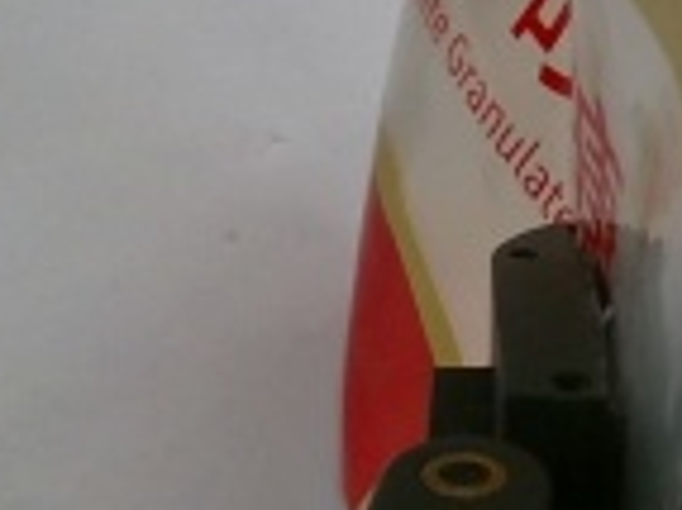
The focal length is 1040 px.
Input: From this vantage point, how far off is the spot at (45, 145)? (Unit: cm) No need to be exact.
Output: approximately 21 centimeters
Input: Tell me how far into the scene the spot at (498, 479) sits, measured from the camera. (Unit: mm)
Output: approximately 74 millimeters
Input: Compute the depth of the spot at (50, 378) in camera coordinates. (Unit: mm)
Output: approximately 195 millimeters
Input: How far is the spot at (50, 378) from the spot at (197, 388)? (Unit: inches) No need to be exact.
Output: approximately 1 inch
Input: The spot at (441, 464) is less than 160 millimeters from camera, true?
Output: yes
